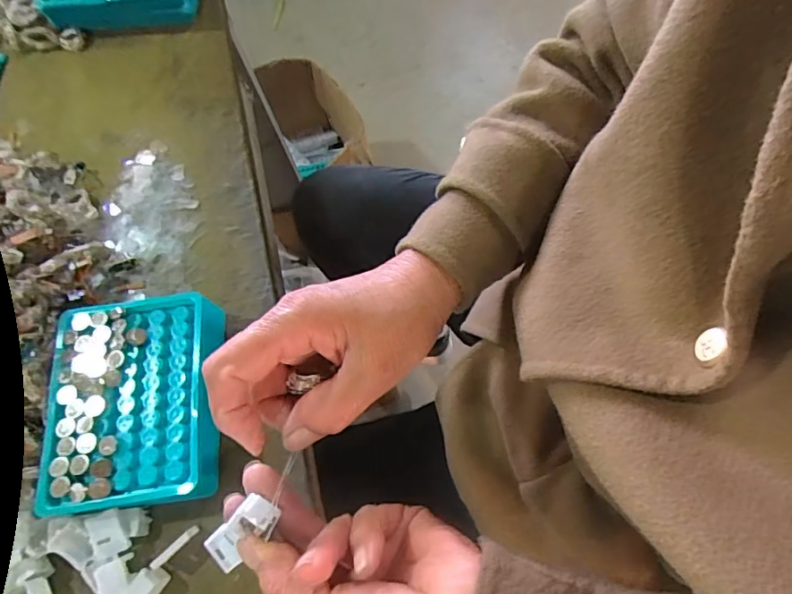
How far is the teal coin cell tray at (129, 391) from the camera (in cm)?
32.6
